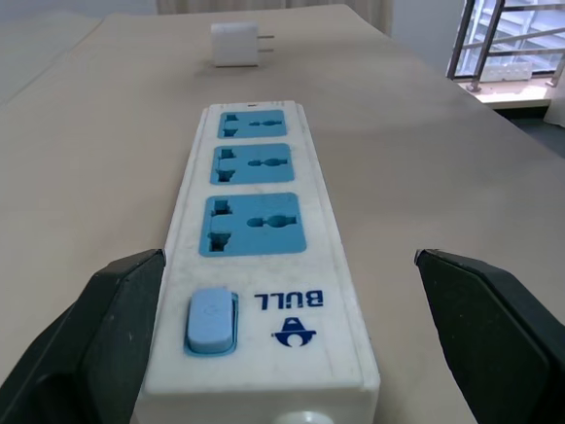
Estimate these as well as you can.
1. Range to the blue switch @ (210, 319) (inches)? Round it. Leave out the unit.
4
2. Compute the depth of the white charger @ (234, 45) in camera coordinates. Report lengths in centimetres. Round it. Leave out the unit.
37
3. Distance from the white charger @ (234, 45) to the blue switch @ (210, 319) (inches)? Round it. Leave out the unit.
13
